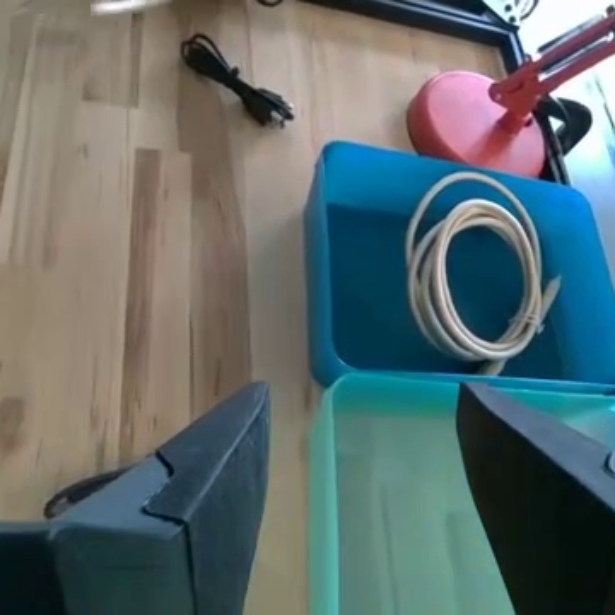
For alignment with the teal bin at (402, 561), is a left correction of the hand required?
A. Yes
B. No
B.
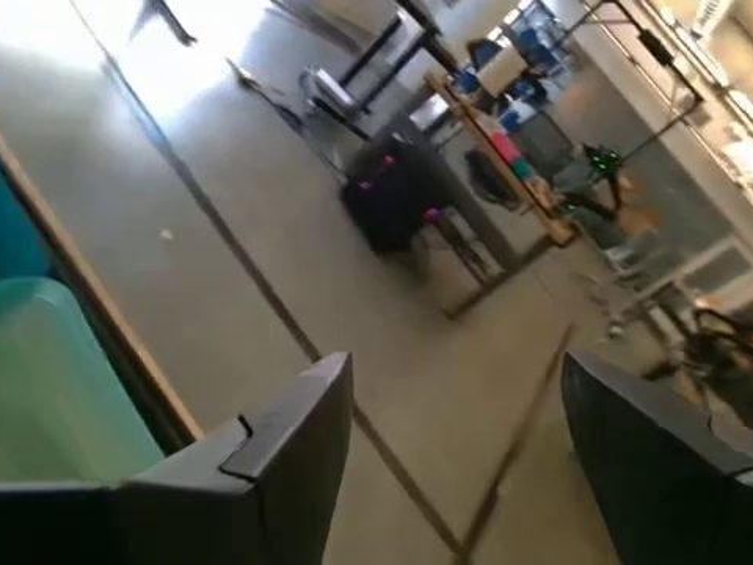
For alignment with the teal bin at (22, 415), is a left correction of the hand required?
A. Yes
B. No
A.
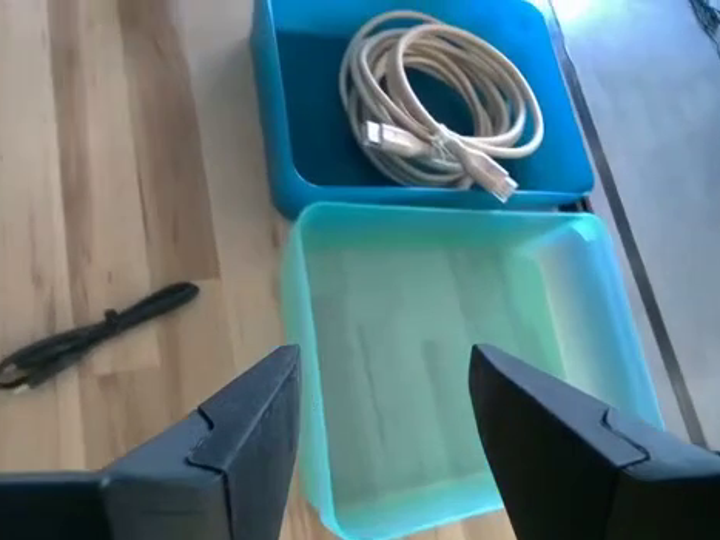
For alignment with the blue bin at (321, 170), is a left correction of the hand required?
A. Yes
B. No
A.
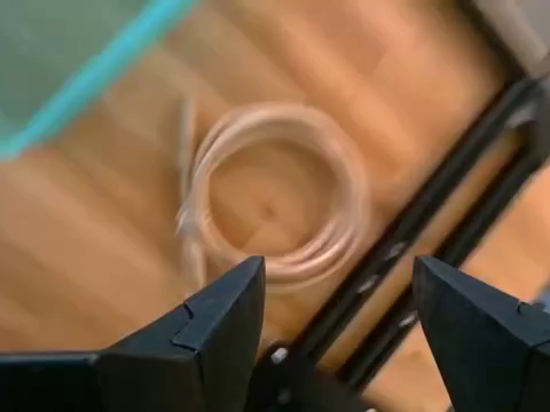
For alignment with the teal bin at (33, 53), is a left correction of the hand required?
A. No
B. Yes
B.
